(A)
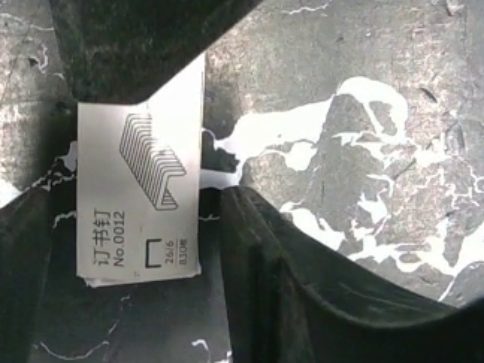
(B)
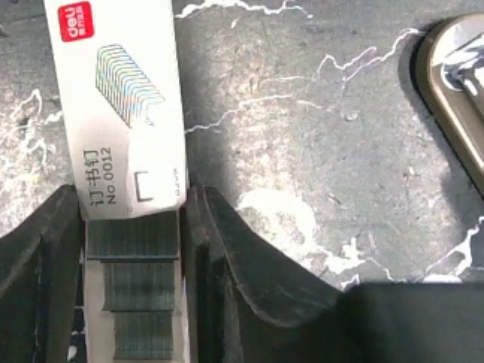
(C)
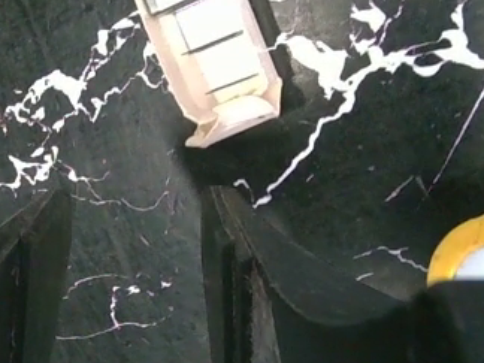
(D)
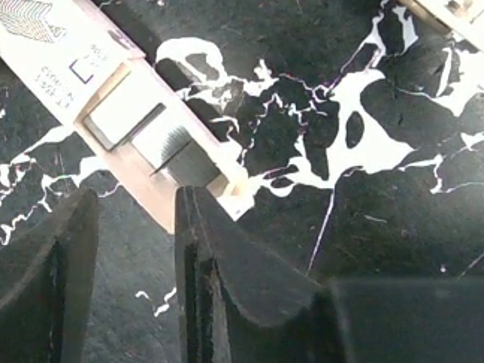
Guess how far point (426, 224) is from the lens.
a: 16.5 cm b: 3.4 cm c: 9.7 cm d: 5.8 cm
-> a: 16.5 cm
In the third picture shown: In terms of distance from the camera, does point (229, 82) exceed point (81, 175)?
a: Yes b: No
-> b: No
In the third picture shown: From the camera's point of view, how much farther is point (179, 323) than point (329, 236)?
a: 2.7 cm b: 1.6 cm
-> a: 2.7 cm
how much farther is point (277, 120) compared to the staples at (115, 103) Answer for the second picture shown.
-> 2.5 cm
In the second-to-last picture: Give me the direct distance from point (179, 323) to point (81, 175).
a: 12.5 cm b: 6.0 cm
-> b: 6.0 cm
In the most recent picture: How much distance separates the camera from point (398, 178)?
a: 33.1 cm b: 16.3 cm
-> b: 16.3 cm
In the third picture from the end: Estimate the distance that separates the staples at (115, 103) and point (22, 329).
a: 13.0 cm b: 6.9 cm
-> b: 6.9 cm
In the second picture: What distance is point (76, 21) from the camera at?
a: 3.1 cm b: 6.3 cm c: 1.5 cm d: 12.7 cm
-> d: 12.7 cm
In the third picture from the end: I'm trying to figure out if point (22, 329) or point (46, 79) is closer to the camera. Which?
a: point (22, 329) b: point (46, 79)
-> a: point (22, 329)
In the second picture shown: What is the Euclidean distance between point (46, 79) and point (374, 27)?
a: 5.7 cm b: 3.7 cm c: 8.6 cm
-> c: 8.6 cm
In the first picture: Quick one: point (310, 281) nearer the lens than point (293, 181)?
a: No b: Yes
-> b: Yes
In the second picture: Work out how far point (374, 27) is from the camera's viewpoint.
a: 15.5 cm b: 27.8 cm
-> a: 15.5 cm
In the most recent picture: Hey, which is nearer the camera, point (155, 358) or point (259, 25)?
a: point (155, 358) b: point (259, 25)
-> b: point (259, 25)
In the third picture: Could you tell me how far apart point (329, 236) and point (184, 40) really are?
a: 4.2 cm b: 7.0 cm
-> b: 7.0 cm
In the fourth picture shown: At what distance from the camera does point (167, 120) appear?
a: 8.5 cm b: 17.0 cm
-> b: 17.0 cm
